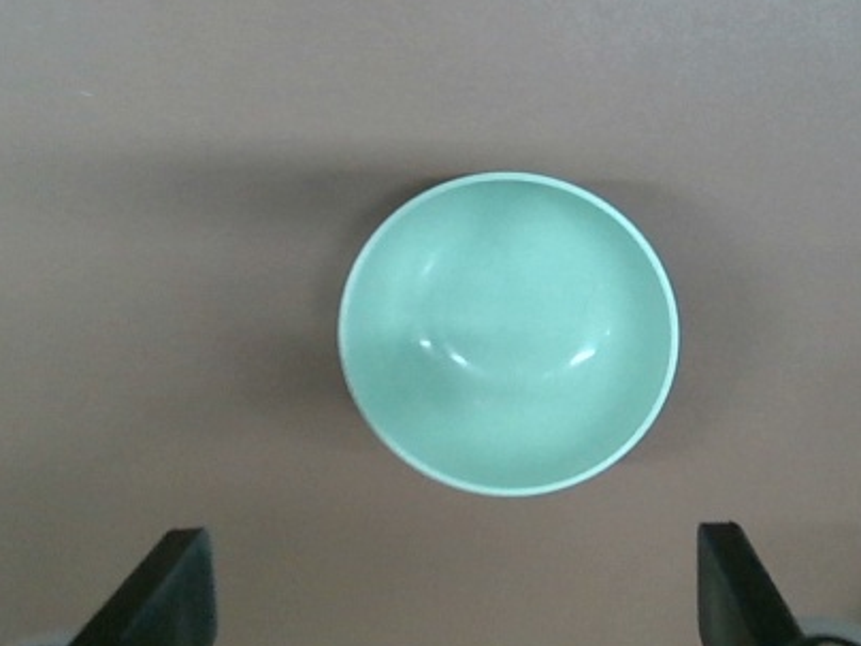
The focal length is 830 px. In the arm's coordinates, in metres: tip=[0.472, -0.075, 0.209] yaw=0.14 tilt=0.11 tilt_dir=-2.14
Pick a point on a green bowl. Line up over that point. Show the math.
Green bowl: at (510, 323)
Spot straight below the gripper: (516, 276)
Gap right in the picture: about -0.003 m
Gap up in the picture: about -0.022 m
Picture right, in the arm's axes = (cos(yaw), sin(yaw)) = (cos(0.14), sin(0.14)) = (0.990, 0.140)
Picture up, in the arm's axes = (-sin(yaw), cos(yaw)) = (-0.140, 0.990)
Move = gap right * picture right + gap up * picture up = -0.003 * (0.990, 0.140) + (-0.022) * (-0.140, 0.990) = (0.000, -0.022) m
New position = tip + move = (0.472, -0.075) + (0.000, -0.022) = (0.472, -0.097) m
Length of the move = sqrt(0.000^2 + (-0.022)^2) = 0.022 m
Lined up already (within 0.02 m)? 0.022 >= 0.02, so no
